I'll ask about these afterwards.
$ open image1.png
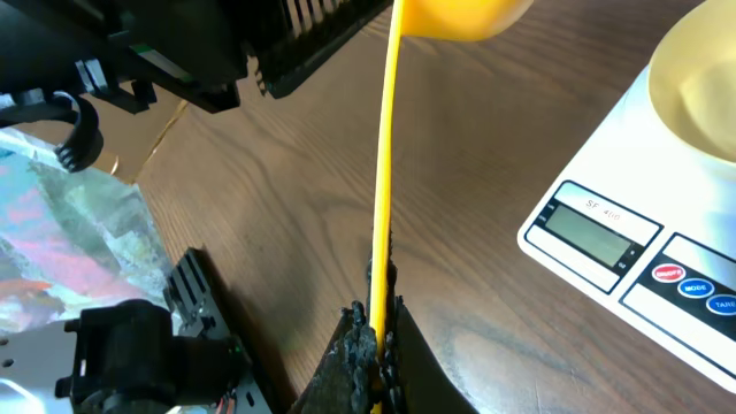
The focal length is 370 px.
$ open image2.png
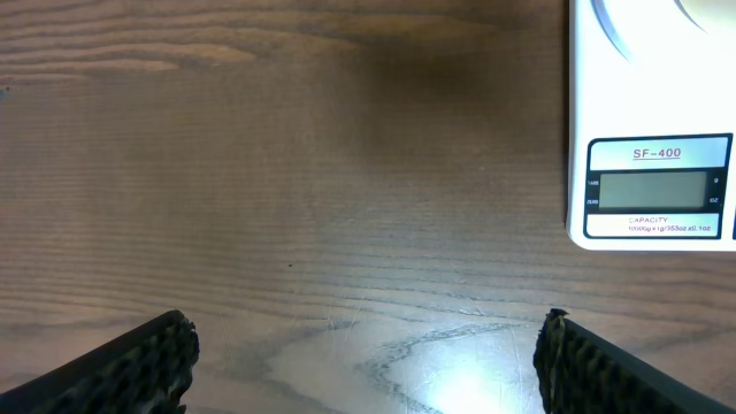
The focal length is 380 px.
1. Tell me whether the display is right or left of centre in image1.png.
Right
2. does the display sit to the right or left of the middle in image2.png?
Right
